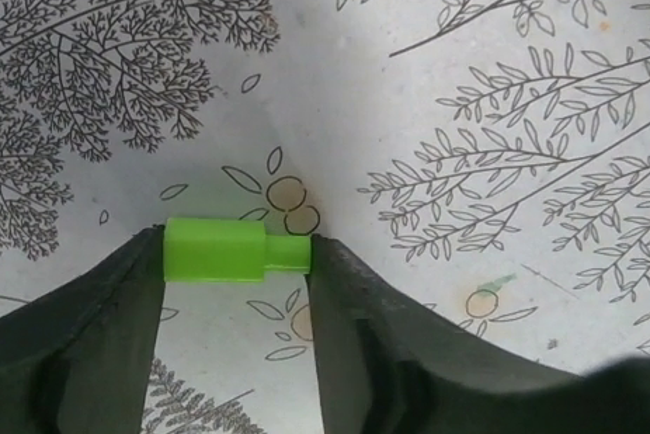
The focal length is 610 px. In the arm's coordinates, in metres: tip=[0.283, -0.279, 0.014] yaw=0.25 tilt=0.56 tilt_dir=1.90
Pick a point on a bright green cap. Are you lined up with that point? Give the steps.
Bright green cap: at (218, 250)
Where the gripper would land: (235, 252)
Offset right in the image ≈ -0.004 m
Offset up in the image ≈ 0.004 m
Image right, in the arm's axes = (cos(yaw), sin(yaw)) = (cos(0.25), sin(0.25)) = (0.969, 0.247)
Image up, in the arm's axes = (-sin(yaw), cos(yaw)) = (-0.247, 0.969)
Move = offset right × image right + offset up × image up = -0.004 × (0.969, 0.247) + 0.004 × (-0.247, 0.969) = (-0.005, 0.003) m
Goal = tip + move = (0.283, -0.279) + (-0.005, 0.003) = (0.278, -0.276) m
Length of the move = √((-0.005)² + 0.003²) = 0.006 m
Lined up (within 0.02 m)? 0.006 < 0.02, so yes
